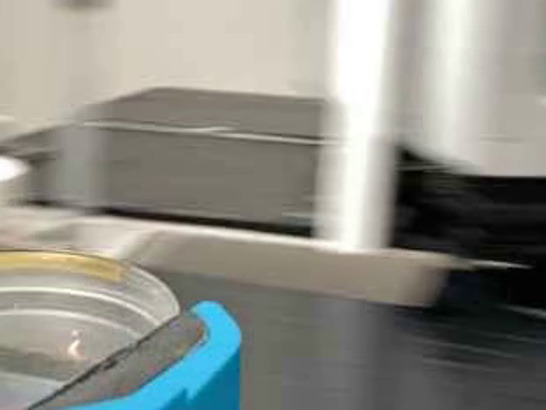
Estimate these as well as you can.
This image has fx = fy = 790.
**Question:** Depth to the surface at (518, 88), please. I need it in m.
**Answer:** around 0.350 metres

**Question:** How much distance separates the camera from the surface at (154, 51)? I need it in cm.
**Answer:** around 122.3 centimetres

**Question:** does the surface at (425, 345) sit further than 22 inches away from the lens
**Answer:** no

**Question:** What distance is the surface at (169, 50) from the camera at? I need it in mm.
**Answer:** around 1215 millimetres

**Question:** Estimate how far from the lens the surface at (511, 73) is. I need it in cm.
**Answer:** around 34.7 centimetres

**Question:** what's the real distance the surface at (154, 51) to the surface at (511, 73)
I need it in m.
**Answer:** around 0.937 metres

